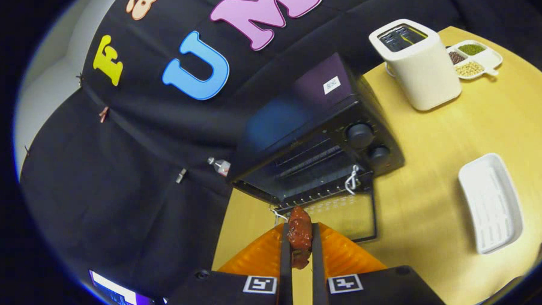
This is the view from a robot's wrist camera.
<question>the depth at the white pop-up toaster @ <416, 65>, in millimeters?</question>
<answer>235 mm.</answer>
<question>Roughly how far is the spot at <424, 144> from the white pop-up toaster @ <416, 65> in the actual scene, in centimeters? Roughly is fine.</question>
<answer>17 cm.</answer>
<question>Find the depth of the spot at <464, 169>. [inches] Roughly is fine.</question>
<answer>7 in.</answer>
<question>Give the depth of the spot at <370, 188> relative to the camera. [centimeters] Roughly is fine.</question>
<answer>33 cm.</answer>
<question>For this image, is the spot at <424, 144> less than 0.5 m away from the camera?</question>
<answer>Yes.</answer>
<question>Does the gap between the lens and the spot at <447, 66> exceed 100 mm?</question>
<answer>Yes.</answer>
